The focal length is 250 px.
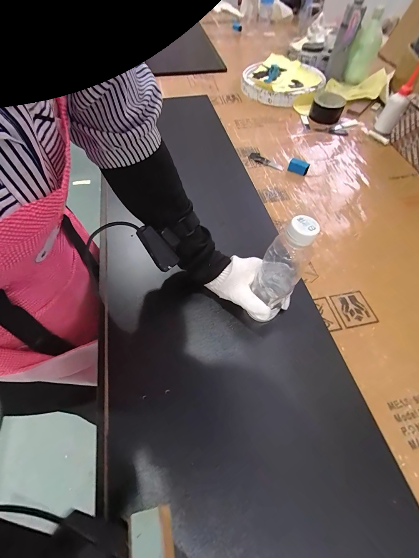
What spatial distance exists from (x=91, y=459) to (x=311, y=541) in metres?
0.939

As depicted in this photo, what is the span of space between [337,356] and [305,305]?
0.294ft

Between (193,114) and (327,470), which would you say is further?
(193,114)

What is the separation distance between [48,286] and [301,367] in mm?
387

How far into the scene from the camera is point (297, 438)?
0.344 m

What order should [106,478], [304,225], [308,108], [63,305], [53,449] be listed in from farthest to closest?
[53,449] → [308,108] → [63,305] → [106,478] → [304,225]

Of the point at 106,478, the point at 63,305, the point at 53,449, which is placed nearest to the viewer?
the point at 106,478

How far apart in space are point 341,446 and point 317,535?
9.8 cm

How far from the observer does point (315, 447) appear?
13.13 inches

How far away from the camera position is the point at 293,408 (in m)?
0.362

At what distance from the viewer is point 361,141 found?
0.712 metres

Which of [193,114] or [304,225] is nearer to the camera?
[304,225]

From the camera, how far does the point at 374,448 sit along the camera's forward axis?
0.310m

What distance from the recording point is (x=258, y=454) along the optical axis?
34.2 cm

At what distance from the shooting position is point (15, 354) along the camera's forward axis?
34.9 cm

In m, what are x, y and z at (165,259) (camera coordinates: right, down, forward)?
(-0.063, -0.028, 0.365)

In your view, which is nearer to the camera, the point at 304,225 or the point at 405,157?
the point at 304,225

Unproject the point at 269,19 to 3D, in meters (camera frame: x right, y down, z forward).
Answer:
(0.279, -1.202, 1.165)

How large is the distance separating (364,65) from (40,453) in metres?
1.652

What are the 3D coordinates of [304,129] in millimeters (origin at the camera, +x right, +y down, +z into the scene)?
(281, -440, 742)

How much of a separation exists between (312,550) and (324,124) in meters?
0.901

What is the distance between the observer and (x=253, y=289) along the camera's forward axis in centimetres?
37.7

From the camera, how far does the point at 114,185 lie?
35.6cm
